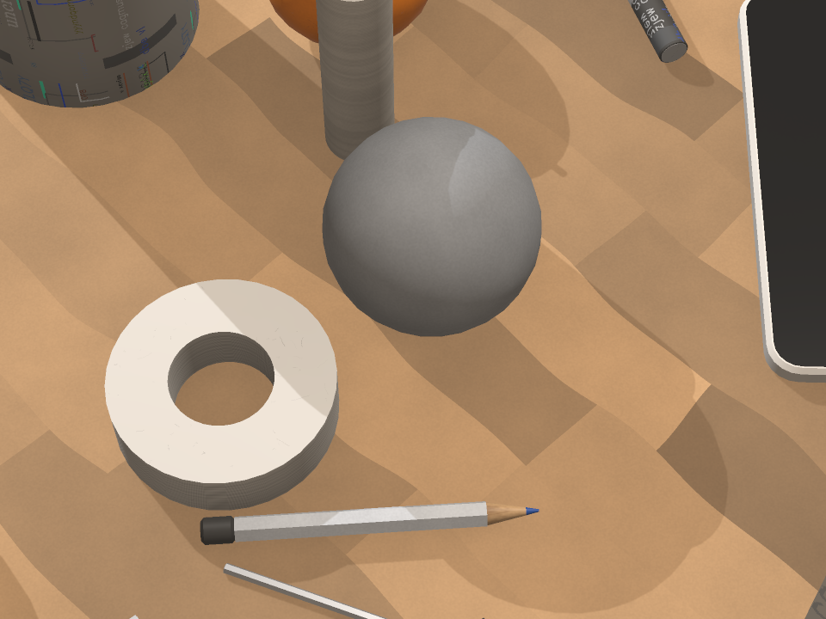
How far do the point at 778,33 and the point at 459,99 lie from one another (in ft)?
0.37

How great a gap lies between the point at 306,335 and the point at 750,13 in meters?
0.20

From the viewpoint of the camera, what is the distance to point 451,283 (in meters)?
0.54

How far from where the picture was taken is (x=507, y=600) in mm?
543

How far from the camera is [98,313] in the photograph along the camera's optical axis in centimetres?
59.3

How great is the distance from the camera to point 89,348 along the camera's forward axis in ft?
1.92

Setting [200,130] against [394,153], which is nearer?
[394,153]

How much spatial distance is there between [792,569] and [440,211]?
14.7 cm

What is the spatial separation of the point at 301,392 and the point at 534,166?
0.399 ft

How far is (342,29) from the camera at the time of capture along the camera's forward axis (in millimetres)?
563

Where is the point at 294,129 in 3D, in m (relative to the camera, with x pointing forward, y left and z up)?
(0.629, 0.040, 0.061)

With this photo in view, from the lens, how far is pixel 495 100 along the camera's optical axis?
0.64 m

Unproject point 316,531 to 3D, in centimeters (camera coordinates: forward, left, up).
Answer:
(54.8, 2.8, -6.5)

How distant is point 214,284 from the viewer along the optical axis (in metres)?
0.58

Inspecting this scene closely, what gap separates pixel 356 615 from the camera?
53.8cm

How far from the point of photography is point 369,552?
1.808 feet

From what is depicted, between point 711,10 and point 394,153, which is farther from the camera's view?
point 711,10

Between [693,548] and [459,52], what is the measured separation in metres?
0.20

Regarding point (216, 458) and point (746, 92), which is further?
point (746, 92)

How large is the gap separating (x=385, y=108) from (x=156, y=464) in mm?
141

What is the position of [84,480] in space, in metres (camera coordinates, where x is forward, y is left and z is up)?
(0.563, 0.099, -0.051)
